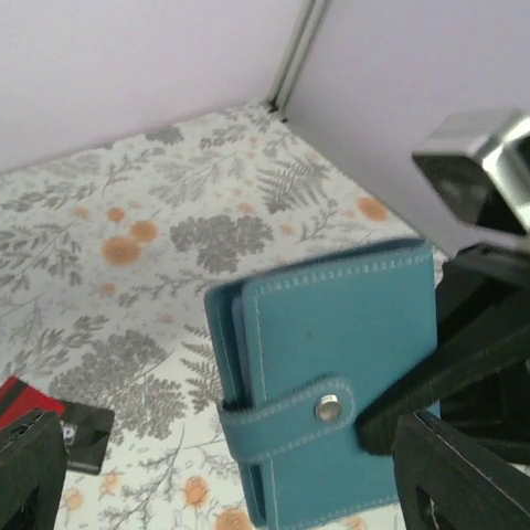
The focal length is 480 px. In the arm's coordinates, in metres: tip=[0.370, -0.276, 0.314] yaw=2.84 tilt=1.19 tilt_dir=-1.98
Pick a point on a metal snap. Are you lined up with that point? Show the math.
Metal snap: at (329, 405)
Spot straight below the gripper: below the image
Offset right in the image: about 0.048 m
Offset up in the image: about 0.036 m
Image right, in the arm's axes = (cos(yaw), sin(yaw)) = (cos(2.84), sin(2.84)) = (-0.955, 0.297)
Image up, in the arm's axes = (-sin(yaw), cos(yaw)) = (-0.297, -0.955)
Move = offset right * image right + offset up * image up = 0.048 * (-0.955, 0.297) + 0.036 * (-0.297, -0.955) = (-0.057, -0.020) m
Target = tip + move = (0.370, -0.276) + (-0.057, -0.020) = (0.313, -0.296) m
Distance to move = sqrt((-0.057)^2 + (-0.020)^2) = 0.060 m
Lined up (within 0.02 m)? 0.060 >= 0.02, so no
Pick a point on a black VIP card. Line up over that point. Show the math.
Black VIP card: at (85, 420)
Spot straight below the gripper: below the image
Offset right in the image: about -0.042 m
Offset up in the image: about 0.129 m
Image right, in the arm's axes = (cos(yaw), sin(yaw)) = (cos(2.84), sin(2.84)) = (-0.955, 0.297)
Image up, in the arm's axes = (-sin(yaw), cos(yaw)) = (-0.297, -0.955)
Move = offset right * image right + offset up * image up = -0.042 * (-0.955, 0.297) + 0.129 * (-0.297, -0.955) = (0.002, -0.136) m
Target = tip + move = (0.370, -0.276) + (0.002, -0.136) = (0.372, -0.412) m
Distance to move = sqrt(0.002^2 + (-0.136)^2) = 0.136 m
Lined up already (within 0.02 m)? 0.136 >= 0.02, so no
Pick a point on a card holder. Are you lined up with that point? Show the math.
Card holder: at (322, 325)
Spot straight below the gripper: below the image
Offset right in the image: about 0.039 m
Offset up in the image: about 0.053 m
Image right, in the arm's axes = (cos(yaw), sin(yaw)) = (cos(2.84), sin(2.84)) = (-0.955, 0.297)
Image up, in the arm's axes = (-sin(yaw), cos(yaw)) = (-0.297, -0.955)
Move = offset right * image right + offset up * image up = 0.039 * (-0.955, 0.297) + 0.053 * (-0.297, -0.955) = (-0.053, -0.039) m
Target = tip + move = (0.370, -0.276) + (-0.053, -0.039) = (0.317, -0.315) m
Distance to move = sqrt((-0.053)^2 + (-0.039)^2) = 0.066 m
Lined up (within 0.02 m)? 0.066 >= 0.02, so no
